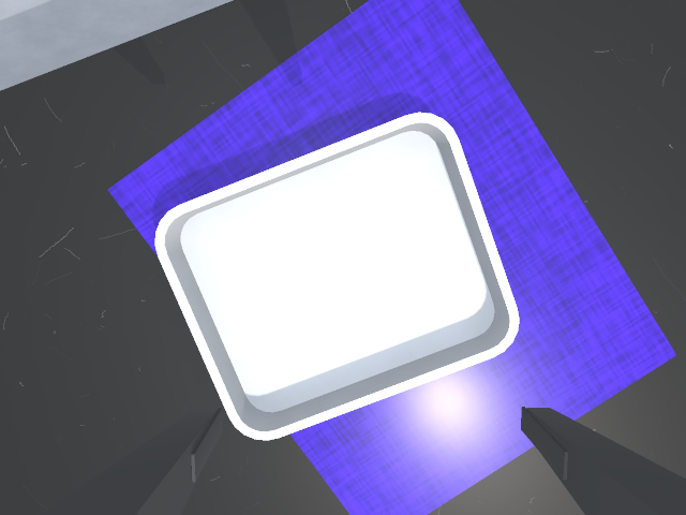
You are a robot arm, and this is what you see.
Input: Please check if the fingers are aligned to the tray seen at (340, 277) within 0.02 metres.
Output: Yes
Input: Estimate how far point (182, 378) sits to the left or right of the gripper tips.
Output: Left 0.150 metres
Input: so is point (105, 385) left of the tool tip or what
Output: Yes
Input: Shift needed to aim at point (598, 143), excluding any forward motion?
Output: Right 0.214 metres / up 0.119 metres
Input: From the tips of the fingers, how far forward along the approach axis is point (182, 378)?
Output: Roughly 0.253 metres
Input: How far ahead along the tool axis is the tray from the TCP?
Output: Roughly 0.248 metres
